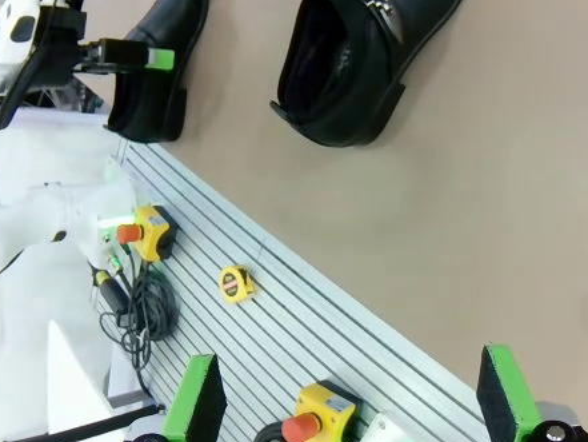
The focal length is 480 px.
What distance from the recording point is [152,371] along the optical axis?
1.023 m

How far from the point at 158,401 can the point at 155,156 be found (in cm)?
53.6

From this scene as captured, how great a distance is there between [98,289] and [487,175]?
1.029 metres

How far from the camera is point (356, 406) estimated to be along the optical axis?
2.074ft

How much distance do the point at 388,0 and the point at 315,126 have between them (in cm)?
11.4

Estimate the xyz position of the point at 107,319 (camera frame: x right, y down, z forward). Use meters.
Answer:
(-0.459, 0.238, 1.113)

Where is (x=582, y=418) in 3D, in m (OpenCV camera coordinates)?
(0.223, 0.158, 0.312)

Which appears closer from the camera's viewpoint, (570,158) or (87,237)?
(570,158)

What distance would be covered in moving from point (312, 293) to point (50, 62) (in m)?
0.454

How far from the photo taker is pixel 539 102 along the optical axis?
328 millimetres

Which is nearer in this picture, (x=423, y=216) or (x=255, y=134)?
(x=423, y=216)

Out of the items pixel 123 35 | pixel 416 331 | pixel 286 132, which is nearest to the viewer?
pixel 416 331

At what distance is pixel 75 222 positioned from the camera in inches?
35.23

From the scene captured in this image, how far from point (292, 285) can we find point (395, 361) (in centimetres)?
19.5

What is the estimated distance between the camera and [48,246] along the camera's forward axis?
201.6 centimetres

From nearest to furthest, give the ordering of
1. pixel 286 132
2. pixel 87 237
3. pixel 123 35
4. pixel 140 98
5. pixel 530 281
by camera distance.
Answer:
pixel 530 281 < pixel 286 132 < pixel 140 98 < pixel 123 35 < pixel 87 237

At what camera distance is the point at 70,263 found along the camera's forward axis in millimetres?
2145

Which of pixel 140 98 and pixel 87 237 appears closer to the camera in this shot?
pixel 140 98

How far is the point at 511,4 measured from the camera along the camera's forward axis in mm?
333

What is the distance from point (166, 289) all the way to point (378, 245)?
599 millimetres

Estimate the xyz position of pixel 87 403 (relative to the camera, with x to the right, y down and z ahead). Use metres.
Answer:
(-0.526, 0.452, 1.084)

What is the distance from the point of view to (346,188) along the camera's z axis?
460mm

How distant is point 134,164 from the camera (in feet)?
3.328
